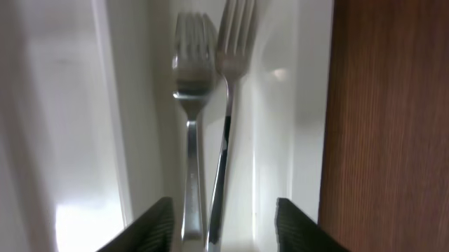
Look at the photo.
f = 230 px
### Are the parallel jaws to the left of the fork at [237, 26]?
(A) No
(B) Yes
(B) Yes

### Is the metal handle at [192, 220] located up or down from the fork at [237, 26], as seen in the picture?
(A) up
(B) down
(B) down

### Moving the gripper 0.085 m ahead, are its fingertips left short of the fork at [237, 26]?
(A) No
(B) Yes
(B) Yes

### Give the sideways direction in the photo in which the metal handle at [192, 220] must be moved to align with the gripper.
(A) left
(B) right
(B) right

